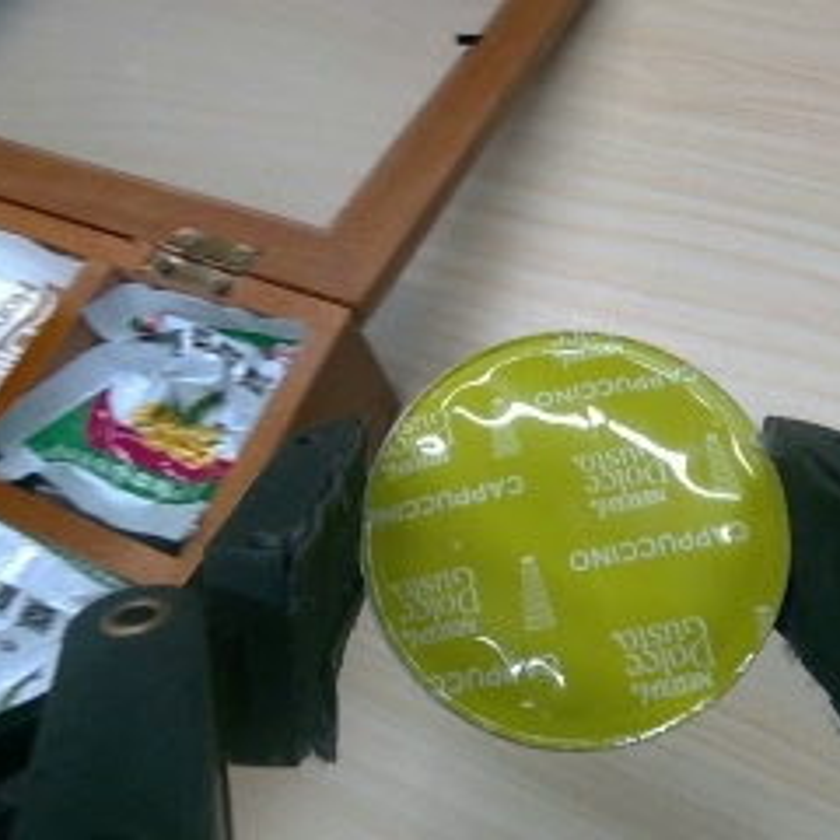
**Question:** open gripper how much for the round green-lidded coffee capsule at pixel (575, 533)?
**Answer:** 49 millimetres

**Question:** Tell me how far into the scene the brass hinge at pixel (204, 260) sits, measured from the camera.
**Answer:** 179 millimetres

**Question:** Range to the round green-lidded coffee capsule at pixel (575, 533)?
**Answer:** 87 millimetres

